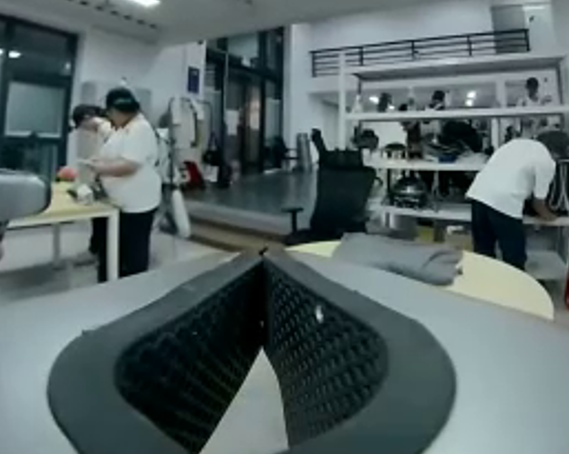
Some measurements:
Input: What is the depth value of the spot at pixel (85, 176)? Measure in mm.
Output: The spot at pixel (85, 176) sits about 2003 mm away.
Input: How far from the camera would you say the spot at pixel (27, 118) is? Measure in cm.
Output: Its depth is about 326.3 cm.
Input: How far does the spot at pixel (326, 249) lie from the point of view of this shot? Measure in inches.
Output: About 57.4 in.
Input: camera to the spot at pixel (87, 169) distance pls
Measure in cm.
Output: Depth: 199.5 cm.
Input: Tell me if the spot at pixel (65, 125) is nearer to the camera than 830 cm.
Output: Yes.
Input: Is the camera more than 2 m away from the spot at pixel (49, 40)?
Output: Yes.
